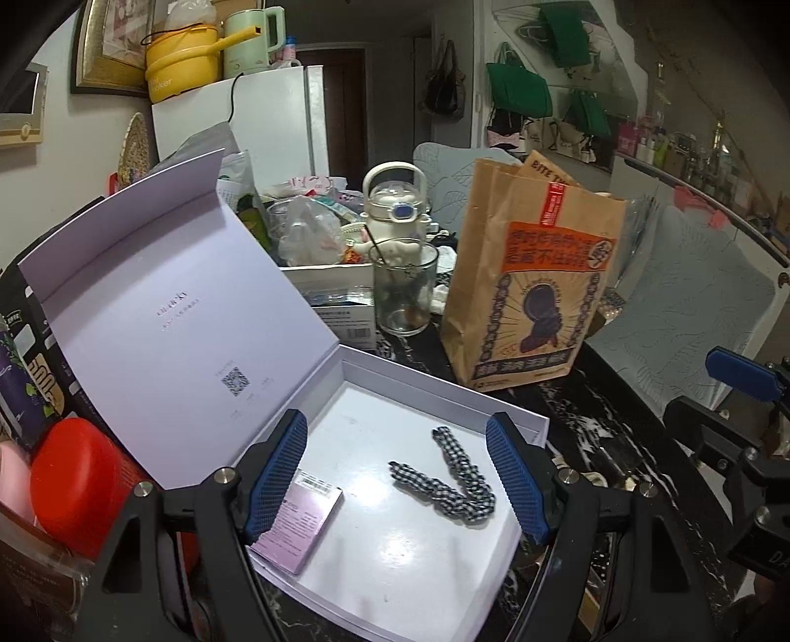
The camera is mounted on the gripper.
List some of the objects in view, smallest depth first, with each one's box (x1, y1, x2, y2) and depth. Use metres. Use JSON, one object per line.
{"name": "white open box", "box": [20, 153, 548, 642], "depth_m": 0.209}
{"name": "black white checkered fabric", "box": [389, 426, 495, 523], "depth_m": 0.216}
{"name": "pink small box", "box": [251, 470, 342, 574], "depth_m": 0.220}
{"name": "brown paper bag", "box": [441, 152, 625, 391], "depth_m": 0.221}
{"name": "clear glass cup", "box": [369, 238, 438, 336], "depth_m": 0.387}
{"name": "white kettle", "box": [361, 161, 431, 242], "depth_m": 0.390}
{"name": "white refrigerator", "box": [152, 66, 329, 190], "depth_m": 0.638}
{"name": "gray covered chair", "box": [413, 142, 519, 234], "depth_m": 0.695}
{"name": "green bag", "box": [570, 90, 611, 137], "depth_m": 1.388}

